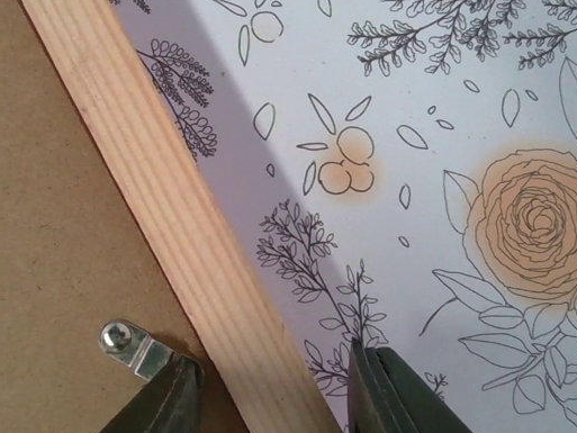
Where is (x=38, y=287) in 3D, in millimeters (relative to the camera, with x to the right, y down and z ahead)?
(-51, 14, 95)

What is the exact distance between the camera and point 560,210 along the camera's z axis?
0.406 ft

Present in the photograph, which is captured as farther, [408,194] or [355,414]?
[408,194]

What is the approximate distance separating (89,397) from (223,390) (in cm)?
2.7

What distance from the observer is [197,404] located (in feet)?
0.310

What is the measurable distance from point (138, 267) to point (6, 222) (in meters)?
0.029

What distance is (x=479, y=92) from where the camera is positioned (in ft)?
0.409

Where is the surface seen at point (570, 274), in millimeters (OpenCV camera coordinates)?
(69, 14, 122)

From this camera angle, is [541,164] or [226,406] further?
[541,164]

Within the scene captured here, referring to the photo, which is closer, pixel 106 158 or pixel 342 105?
pixel 106 158

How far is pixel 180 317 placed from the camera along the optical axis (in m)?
0.098

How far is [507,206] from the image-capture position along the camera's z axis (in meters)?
0.122

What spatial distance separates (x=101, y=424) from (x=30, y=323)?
0.025 m

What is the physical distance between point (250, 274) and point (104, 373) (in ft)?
0.120

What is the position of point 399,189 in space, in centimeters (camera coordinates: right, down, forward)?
(2.7, -0.7, 11.9)

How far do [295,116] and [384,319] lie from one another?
0.173ft

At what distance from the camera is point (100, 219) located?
3.88 inches

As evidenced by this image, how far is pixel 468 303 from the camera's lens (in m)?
0.118

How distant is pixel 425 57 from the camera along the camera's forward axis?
0.124 m

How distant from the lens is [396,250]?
4.60 inches
